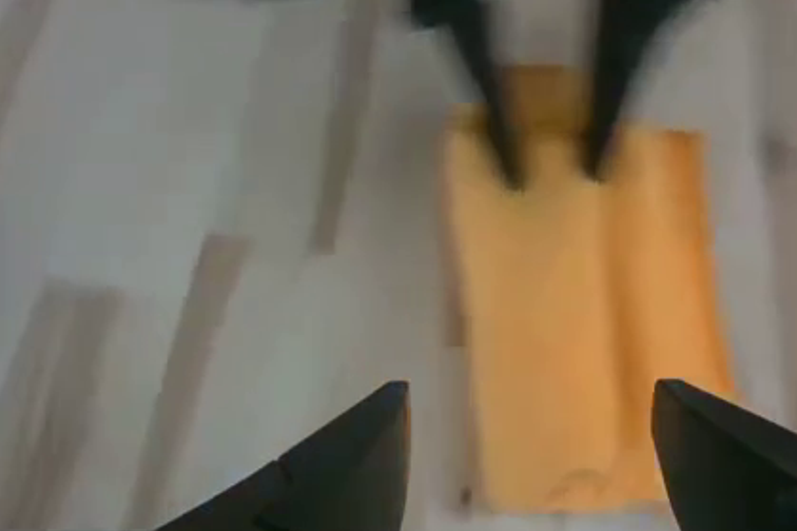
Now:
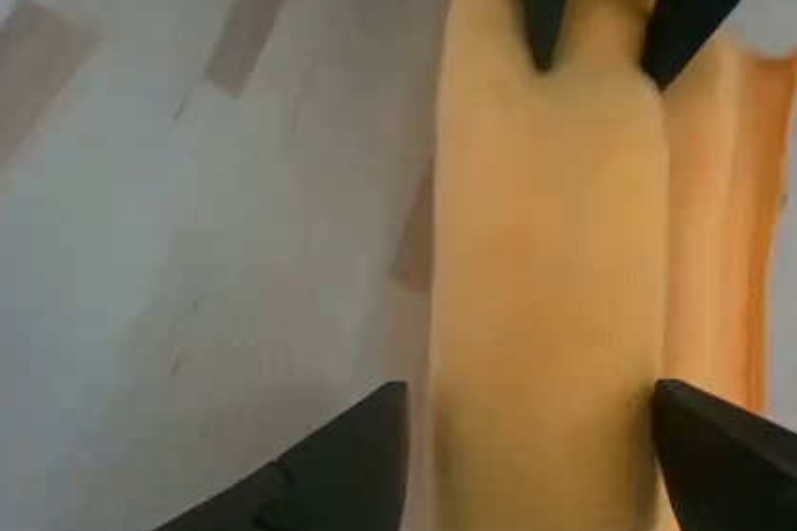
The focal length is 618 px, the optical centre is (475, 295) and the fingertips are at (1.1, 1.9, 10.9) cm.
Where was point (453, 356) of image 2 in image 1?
[485, 382]
